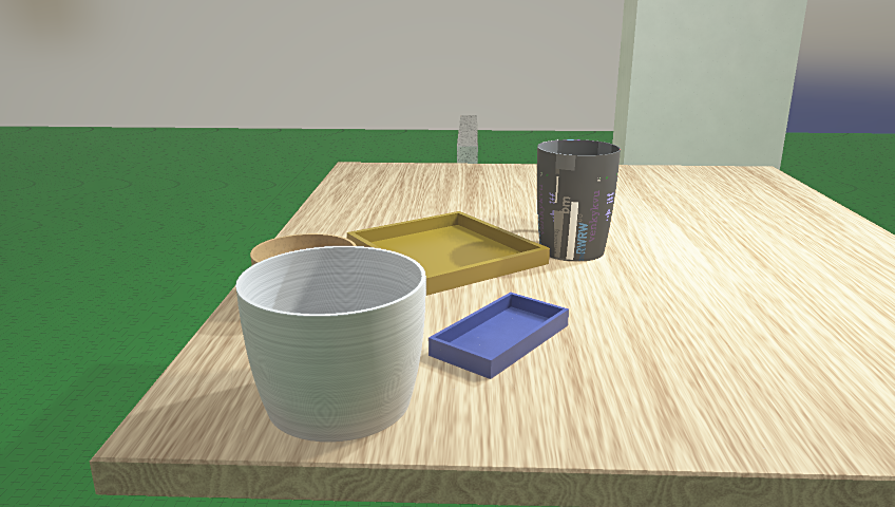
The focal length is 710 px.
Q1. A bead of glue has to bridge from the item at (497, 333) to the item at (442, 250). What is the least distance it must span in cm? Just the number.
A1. 7.0

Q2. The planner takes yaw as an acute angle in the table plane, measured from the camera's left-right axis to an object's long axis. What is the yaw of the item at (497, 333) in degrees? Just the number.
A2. 52

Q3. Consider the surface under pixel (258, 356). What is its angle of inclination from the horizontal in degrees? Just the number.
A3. 85

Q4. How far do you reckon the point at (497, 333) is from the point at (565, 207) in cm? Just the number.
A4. 21.6

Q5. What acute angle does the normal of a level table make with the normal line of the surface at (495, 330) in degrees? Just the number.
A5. 0

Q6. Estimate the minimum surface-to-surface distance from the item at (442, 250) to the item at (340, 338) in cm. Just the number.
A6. 14.7

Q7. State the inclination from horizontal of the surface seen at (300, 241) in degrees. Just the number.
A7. 86

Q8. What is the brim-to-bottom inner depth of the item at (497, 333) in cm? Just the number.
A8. 1.3

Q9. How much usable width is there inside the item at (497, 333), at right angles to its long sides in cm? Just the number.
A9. 5.6

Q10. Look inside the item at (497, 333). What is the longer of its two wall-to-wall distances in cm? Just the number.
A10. 11.7

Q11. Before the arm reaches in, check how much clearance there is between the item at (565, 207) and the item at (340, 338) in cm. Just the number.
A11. 29.5

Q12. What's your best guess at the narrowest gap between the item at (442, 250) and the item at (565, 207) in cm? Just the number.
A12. 1.3

